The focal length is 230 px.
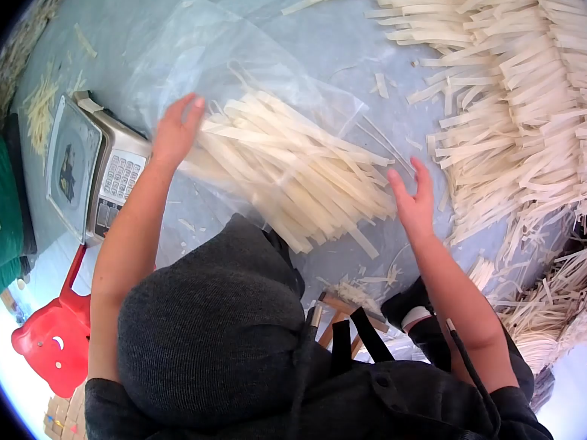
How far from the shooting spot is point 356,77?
1.219 ft

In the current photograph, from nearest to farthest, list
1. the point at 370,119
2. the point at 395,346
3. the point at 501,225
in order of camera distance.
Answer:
the point at 370,119 → the point at 501,225 → the point at 395,346

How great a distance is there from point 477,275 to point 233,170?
745 mm

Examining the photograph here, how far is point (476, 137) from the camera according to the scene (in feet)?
1.221

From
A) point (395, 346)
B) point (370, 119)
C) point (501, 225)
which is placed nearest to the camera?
point (370, 119)

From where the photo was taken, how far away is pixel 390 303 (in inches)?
24.06

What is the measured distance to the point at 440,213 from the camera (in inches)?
18.89

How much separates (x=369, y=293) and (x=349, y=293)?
0.187ft

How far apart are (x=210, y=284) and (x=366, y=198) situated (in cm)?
32.5

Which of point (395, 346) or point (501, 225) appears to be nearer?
point (501, 225)

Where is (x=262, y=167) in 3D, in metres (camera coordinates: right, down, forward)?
(-0.052, -0.089, 0.382)

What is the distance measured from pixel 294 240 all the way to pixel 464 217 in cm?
43.9

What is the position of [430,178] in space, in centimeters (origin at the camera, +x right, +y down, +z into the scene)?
(24.1, -7.4, 35.3)

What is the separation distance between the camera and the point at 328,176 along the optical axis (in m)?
0.390

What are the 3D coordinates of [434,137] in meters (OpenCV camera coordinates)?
(0.298, -0.178, 0.404)

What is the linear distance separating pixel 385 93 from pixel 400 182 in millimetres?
193

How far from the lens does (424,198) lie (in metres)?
0.331

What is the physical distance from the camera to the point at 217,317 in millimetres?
133

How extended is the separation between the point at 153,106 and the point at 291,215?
389 millimetres

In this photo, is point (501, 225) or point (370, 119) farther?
point (501, 225)

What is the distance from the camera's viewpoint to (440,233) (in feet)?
1.640

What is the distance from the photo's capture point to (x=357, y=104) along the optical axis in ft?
1.106
